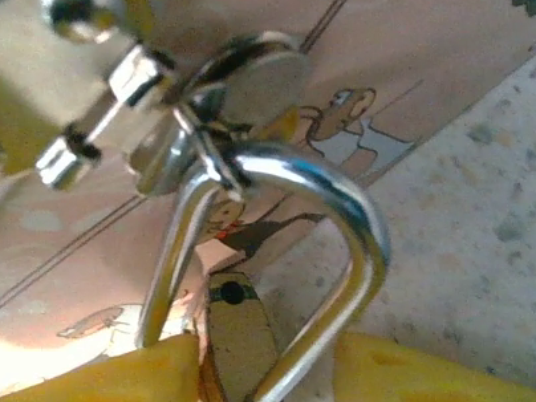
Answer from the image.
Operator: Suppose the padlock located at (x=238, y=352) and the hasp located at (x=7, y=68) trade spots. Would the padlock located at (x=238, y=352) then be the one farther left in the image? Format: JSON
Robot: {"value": "yes"}
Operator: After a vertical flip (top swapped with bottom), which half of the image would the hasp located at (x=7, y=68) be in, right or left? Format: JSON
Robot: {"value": "left"}
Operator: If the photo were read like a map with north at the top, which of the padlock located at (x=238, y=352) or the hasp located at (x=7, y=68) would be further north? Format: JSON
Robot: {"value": "the hasp"}
